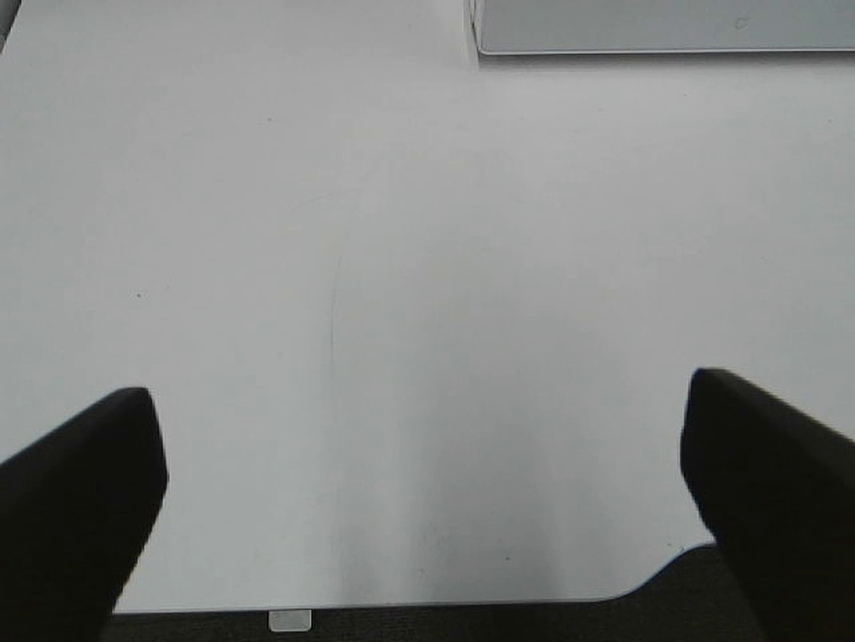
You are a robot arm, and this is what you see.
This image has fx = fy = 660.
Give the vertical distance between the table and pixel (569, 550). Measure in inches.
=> 0.0in
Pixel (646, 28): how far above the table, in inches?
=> 1.1in
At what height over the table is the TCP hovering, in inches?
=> 8.5in
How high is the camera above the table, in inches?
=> 13.3in
